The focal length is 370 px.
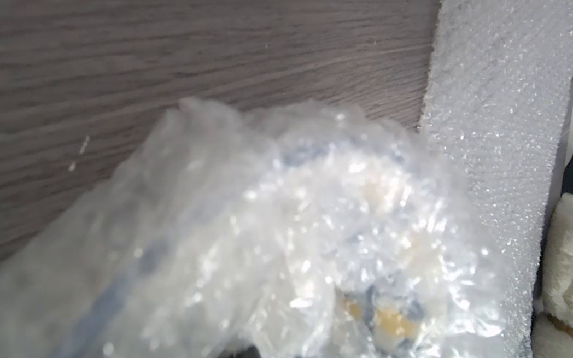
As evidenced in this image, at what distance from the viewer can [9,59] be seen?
65mm

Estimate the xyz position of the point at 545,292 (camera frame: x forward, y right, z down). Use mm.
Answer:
(478, 285, 119)

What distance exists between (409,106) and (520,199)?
239 mm

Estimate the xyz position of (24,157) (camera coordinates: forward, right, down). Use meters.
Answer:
(0.071, -0.057, -0.004)

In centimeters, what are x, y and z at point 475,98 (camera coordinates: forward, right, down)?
(24.8, 11.3, -4.7)

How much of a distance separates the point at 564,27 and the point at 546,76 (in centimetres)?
5.8

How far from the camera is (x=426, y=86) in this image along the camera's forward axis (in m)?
0.20

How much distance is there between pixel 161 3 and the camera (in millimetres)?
86

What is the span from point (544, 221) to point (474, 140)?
281mm

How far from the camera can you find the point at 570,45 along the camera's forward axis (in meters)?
0.41

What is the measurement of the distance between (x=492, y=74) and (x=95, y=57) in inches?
9.99

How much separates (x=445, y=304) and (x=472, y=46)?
16.5cm

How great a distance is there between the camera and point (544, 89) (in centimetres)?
36.7

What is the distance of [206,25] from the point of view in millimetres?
98

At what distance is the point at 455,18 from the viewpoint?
209mm

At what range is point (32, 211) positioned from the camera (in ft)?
0.24

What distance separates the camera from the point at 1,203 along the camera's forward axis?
6.9 centimetres

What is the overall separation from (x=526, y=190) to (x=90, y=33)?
16.07 inches
